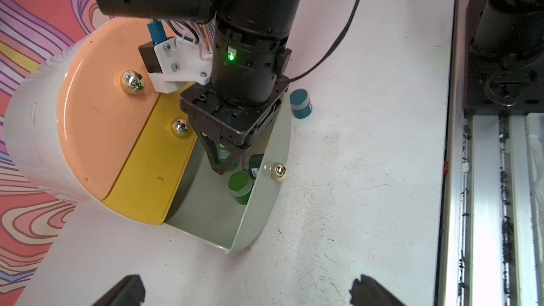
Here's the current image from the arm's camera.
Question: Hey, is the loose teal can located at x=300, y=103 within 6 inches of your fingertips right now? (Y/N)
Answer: N

